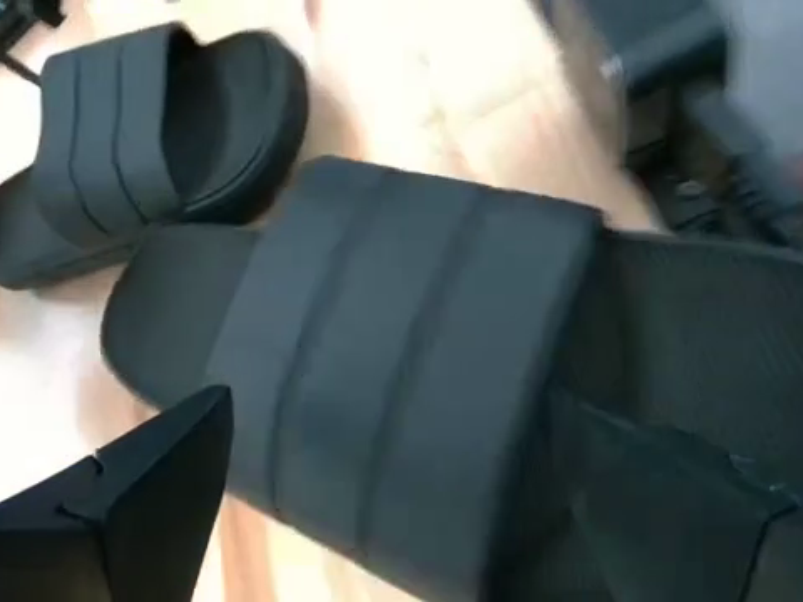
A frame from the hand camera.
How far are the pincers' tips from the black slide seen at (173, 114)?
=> 0.208 metres
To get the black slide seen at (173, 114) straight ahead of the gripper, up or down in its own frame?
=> up
